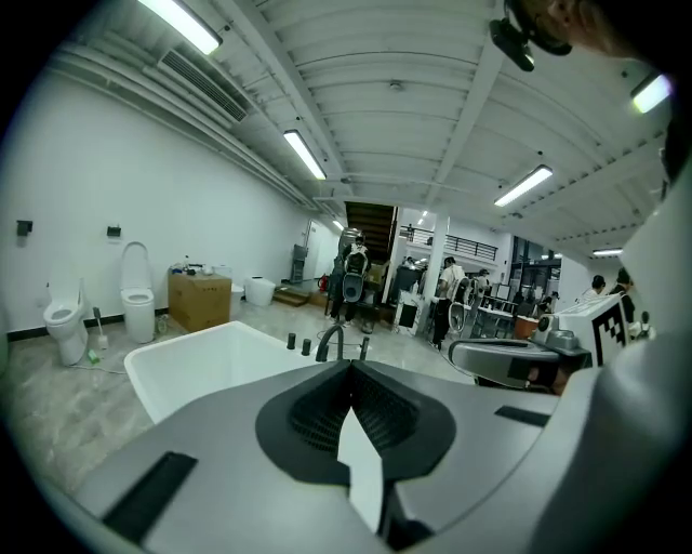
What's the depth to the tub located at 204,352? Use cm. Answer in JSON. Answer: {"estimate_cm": 70.4}
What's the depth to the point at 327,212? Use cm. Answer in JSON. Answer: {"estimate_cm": 469.7}
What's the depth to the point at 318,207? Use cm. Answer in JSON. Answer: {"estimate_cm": 438.8}
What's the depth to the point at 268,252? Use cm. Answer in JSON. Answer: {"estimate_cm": 358.4}
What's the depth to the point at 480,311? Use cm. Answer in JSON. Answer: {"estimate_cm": 307.5}
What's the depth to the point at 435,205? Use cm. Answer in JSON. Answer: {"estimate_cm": 318.1}
